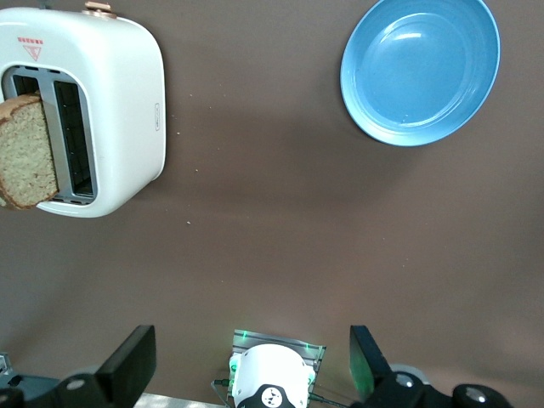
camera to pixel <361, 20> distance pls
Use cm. About 40.5 cm
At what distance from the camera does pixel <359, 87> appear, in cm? About 45.3 cm
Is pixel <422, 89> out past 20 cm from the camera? Yes
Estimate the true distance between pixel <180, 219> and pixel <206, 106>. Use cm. About 20.4 cm
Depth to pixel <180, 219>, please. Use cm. About 58.0 cm
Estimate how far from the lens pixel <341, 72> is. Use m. About 0.434 m
